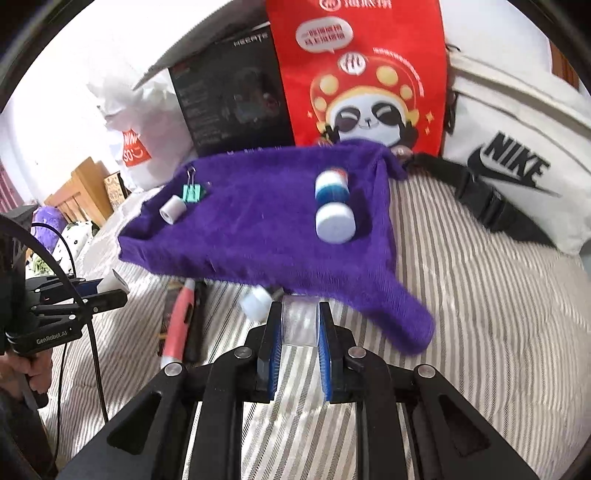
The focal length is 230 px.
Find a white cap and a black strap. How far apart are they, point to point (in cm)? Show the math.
White cap: pixel (335, 219), depth ≈ 19.2 cm
Black strap: pixel (491, 209), depth ≈ 18.0 cm
Difference in the image plane ≈ 18.0 cm
Depth difference = 19.2 - 18.0 = 1.2 cm
Straight-line distance = √(difference in the image plane² + depth difference²) = √(18.0² + 1.2²) = 18.0 cm
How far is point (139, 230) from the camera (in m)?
0.267
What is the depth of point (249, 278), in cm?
19.1
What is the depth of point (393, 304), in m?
0.137
